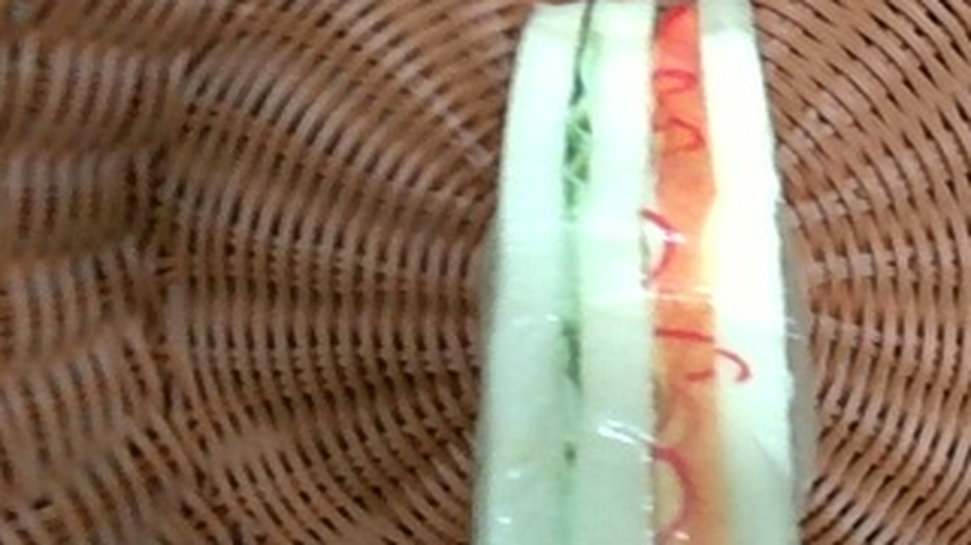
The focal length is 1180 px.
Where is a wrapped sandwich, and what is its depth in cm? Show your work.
Location: (642, 434)
Opposite edges: (483, 441), (804, 445)
Size in pixels = √((804 - 483)² + (445 - 441)²) = 321 px
True size ≈ 5.2 cm
Depth = focal length · true size / size in pixels = 1180 · 5.2 / 321 = 19.1 cm
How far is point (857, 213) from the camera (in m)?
0.265
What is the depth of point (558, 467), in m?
0.182
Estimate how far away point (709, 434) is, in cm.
18.6
